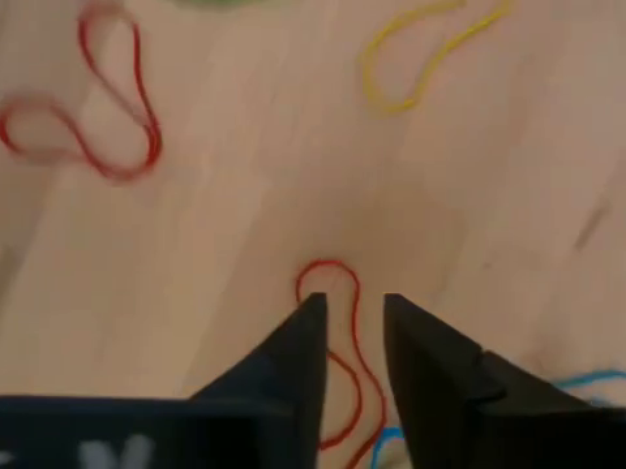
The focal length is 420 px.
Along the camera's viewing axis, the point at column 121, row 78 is 18.9cm out.
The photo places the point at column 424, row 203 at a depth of 19.5cm.
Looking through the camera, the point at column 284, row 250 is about 19.6cm away.
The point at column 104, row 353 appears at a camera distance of 20.0cm.
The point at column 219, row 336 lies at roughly 20.0cm from the camera.
